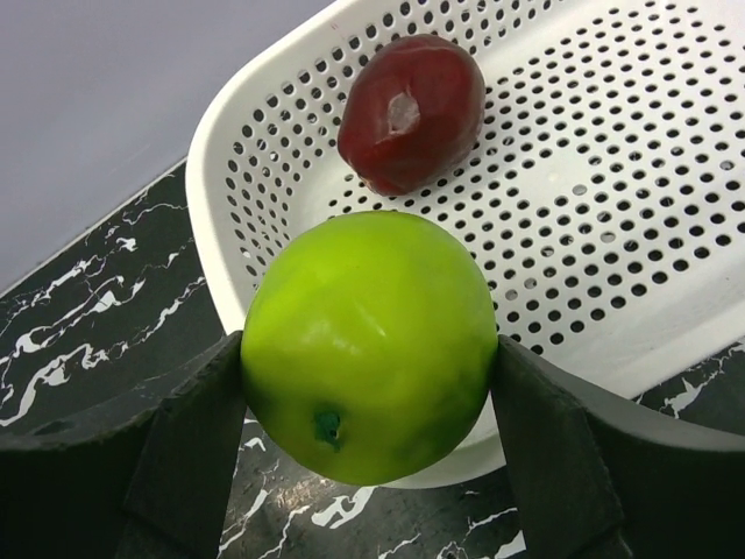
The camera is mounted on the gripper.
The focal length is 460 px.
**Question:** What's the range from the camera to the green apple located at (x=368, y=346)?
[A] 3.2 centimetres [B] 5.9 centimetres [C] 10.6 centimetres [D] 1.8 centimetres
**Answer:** C

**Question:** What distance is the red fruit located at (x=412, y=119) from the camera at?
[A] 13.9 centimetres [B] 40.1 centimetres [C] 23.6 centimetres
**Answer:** C

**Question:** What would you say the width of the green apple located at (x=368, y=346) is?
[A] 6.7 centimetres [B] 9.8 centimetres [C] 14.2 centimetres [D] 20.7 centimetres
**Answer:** A

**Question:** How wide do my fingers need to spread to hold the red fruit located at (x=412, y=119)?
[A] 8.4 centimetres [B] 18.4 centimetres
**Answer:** A

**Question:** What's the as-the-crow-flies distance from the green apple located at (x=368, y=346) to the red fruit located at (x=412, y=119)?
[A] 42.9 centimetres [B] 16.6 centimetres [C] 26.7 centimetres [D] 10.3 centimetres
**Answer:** B

